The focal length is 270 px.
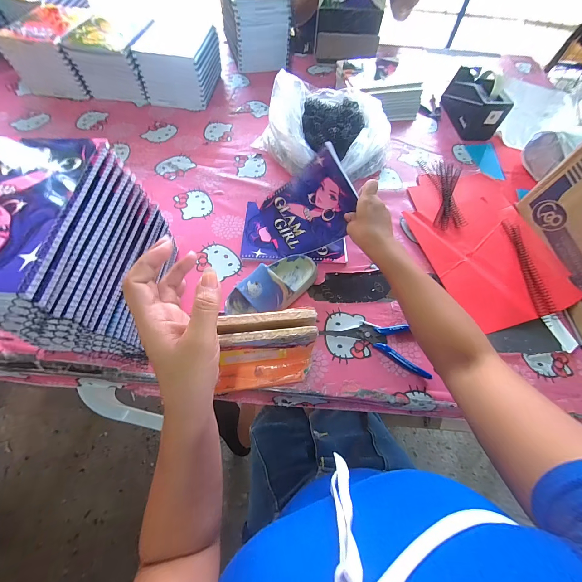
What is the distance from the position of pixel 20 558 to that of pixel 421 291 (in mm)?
1635

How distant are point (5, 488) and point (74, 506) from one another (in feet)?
0.94

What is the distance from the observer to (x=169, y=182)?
1.925 ft

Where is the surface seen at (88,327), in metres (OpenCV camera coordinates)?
(-0.215, 0.039, 0.284)

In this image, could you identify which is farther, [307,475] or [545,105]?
[545,105]

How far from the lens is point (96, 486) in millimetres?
1019

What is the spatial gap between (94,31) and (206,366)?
92.2 centimetres

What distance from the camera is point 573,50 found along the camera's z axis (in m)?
1.50

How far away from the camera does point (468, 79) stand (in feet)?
2.29

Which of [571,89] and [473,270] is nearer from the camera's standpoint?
[473,270]

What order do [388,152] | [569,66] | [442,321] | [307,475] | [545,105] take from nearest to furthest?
1. [442,321]
2. [307,475]
3. [388,152]
4. [545,105]
5. [569,66]

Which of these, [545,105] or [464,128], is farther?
[545,105]

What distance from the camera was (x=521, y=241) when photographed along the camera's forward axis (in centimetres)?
53.4

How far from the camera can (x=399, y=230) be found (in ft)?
1.81

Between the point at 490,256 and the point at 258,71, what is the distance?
835mm

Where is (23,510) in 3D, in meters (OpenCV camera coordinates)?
(-1.019, 0.835, 1.019)

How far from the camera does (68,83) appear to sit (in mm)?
696

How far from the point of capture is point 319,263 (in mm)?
497

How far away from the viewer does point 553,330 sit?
452mm

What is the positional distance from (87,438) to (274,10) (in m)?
1.64

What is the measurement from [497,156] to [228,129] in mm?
691

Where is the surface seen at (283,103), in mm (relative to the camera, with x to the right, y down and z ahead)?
(-17, -410, 584)

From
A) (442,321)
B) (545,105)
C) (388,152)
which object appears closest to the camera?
(442,321)
